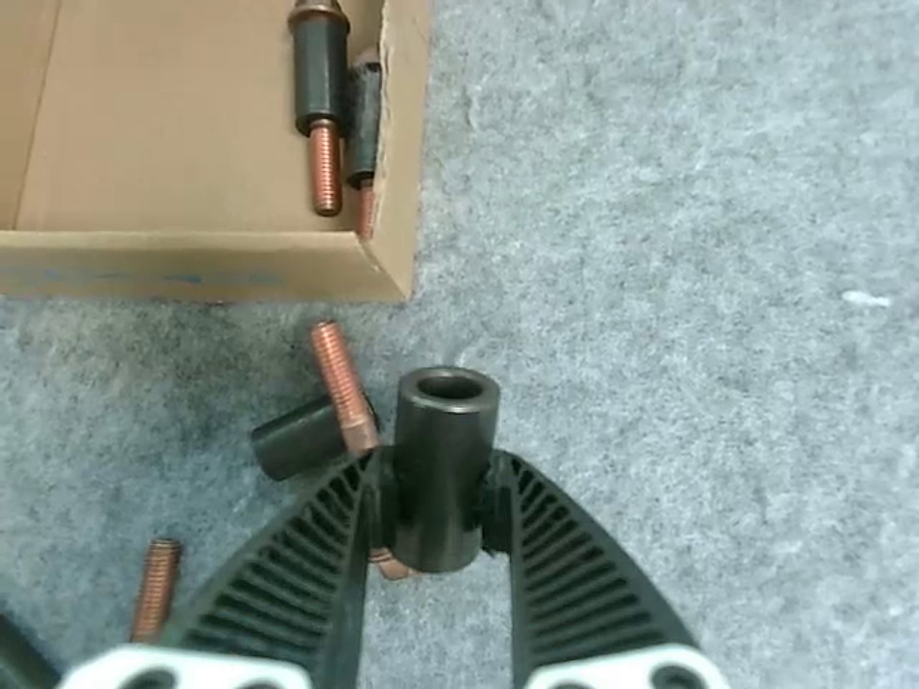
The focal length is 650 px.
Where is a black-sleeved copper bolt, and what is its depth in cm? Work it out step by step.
Position in the image: (320, 27)
Opposite edges: (295, 107), (346, 107)
Size in pixels = 346 - 295 = 51 px
True size ~ 1.7 cm
Distance from the camera = focal length * true size / size in pixels = 650 * 1.7 / 51 = 21.7 cm
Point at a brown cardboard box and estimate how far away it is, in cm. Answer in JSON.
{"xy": [154, 180], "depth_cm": 23.0}
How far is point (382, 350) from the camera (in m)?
0.21
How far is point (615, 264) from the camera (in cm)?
20.0
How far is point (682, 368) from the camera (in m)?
0.19
